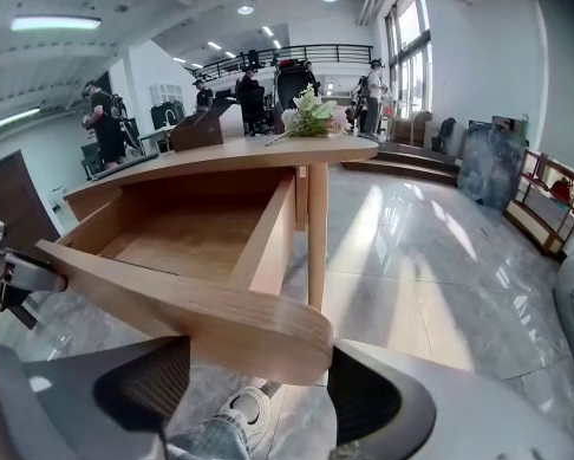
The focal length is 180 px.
(1) Is the table leg @ column 318, row 237 out past 150 mm from the camera?
(a) Yes
(b) No
Solution: (a) Yes
(2) Depth estimate for the spot at column 232, row 407, please.
(a) 243 mm
(b) 124 mm
Solution: (a) 243 mm
(3) Of the two, the spot at column 325, row 144 and the spot at column 369, row 201, which one is farther back?
(a) the spot at column 325, row 144
(b) the spot at column 369, row 201
Solution: (b) the spot at column 369, row 201
(4) Estimate how far the spot at column 325, row 144 lies from the table leg @ column 318, row 237 in the physical scene.
(a) 80 mm
(b) 149 mm
Solution: (b) 149 mm
